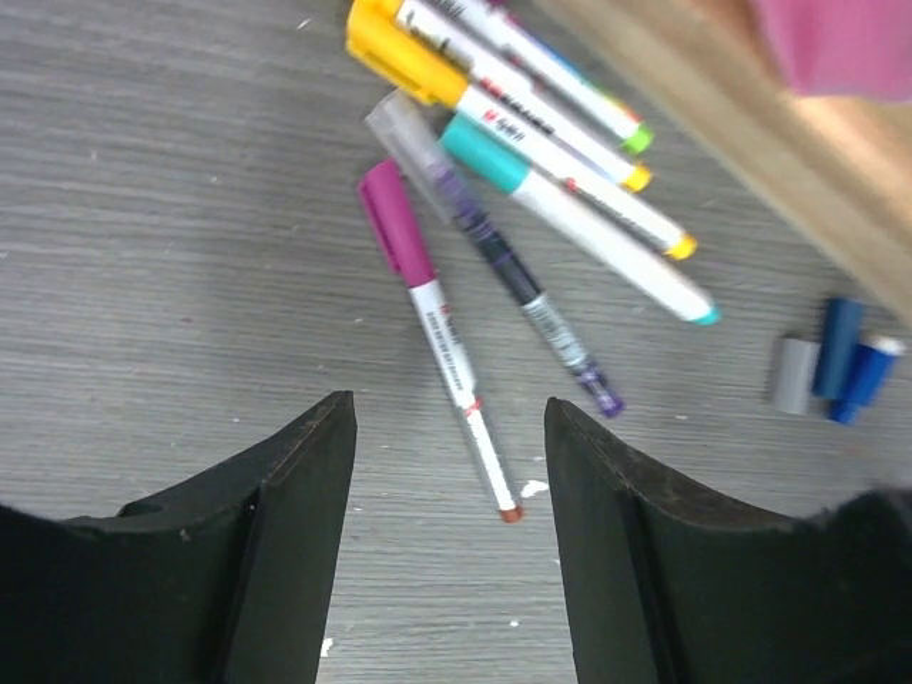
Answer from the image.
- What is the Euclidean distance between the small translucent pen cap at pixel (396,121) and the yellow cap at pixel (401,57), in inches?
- 0.8 inches
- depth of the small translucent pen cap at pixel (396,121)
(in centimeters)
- 18.2 centimeters
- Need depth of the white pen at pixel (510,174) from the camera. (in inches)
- 7.3 inches
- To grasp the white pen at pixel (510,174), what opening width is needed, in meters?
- 0.013 meters
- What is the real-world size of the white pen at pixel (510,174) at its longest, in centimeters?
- 12.3 centimeters
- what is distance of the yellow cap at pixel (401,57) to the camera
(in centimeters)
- 17.2 centimeters
